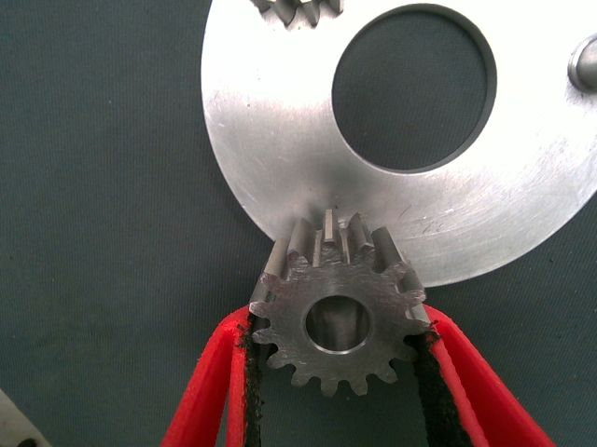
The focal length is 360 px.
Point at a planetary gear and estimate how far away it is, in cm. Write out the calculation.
Pixel: (347, 309)
Endpoints: (311, 378), (374, 231)
Span in pixels = √((374 - 311)² + (378 - 231)²) = 160 px
Physical span ≈ 4.2 cm
Depth = focal length × physical span / span in pixels = 360 × 4.2 / 160 = 9.4 cm
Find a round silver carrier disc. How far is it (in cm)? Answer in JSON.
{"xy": [465, 214], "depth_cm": 12.4}
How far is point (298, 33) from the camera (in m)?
0.11
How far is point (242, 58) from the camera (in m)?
0.12
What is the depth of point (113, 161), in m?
0.14
